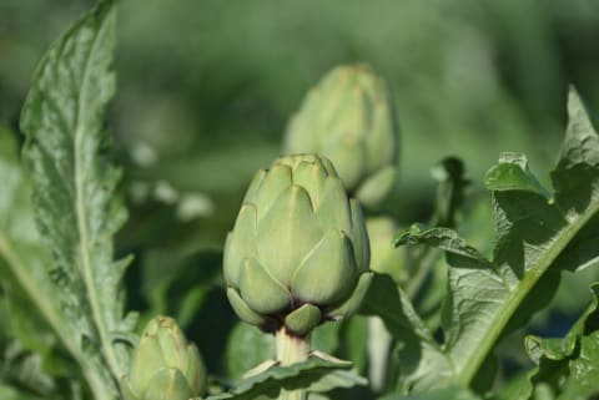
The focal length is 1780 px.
Please tell me the depth of the artichoke at x=297, y=248 as seen from the camera. Measure in inches.
around 40.2 inches
How far is the artichoke at x=297, y=248 from the artichoke stem at x=291, y=357 (inches)?
around 2.9 inches
Quick one: is the artichoke at x=297, y=248 under 5 inches wide? Reply YES or NO.
YES
How much is the width of the artichoke stem at x=291, y=357 (inches)?
around 0.7 inches
